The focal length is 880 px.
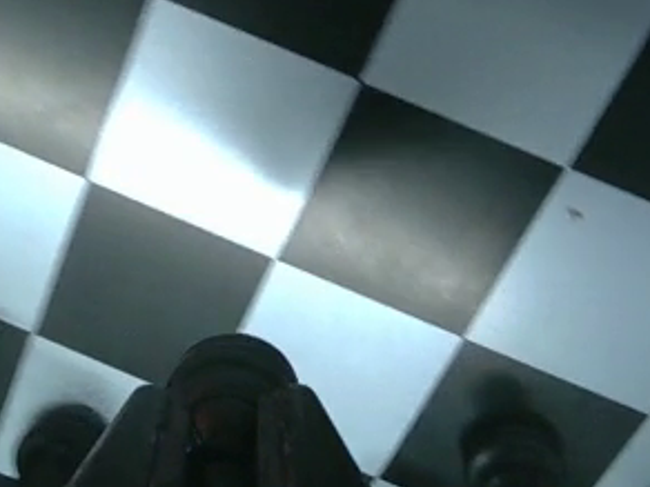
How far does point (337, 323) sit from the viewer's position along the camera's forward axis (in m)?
0.142

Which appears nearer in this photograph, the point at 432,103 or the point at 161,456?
the point at 161,456

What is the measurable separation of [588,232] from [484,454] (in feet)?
0.132

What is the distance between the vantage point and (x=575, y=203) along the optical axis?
12.9cm

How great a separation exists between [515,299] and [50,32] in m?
0.080

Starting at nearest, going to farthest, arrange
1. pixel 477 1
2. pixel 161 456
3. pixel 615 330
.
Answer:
pixel 161 456 < pixel 477 1 < pixel 615 330

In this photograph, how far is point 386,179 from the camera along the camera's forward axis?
0.424ft

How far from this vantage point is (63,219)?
136 mm

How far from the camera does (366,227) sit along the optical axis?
133mm

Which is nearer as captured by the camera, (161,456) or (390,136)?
(161,456)

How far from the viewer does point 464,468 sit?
151 mm

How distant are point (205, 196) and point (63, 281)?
0.029 m

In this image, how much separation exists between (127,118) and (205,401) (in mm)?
50

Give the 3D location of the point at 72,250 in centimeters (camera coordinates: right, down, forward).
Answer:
(-4.1, 0.1, 13.8)

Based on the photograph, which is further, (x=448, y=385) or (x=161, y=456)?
(x=448, y=385)

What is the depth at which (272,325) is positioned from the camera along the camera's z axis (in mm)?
142

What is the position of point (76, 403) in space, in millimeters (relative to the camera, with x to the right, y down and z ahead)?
(-43, 28, 153)

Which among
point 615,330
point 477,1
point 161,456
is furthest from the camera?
point 615,330

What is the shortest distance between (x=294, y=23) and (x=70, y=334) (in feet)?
0.216

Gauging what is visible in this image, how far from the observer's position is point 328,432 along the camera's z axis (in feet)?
0.273

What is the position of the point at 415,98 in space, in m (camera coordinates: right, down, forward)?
(0.012, -0.020, 0.123)

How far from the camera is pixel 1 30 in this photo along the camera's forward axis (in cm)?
12.1
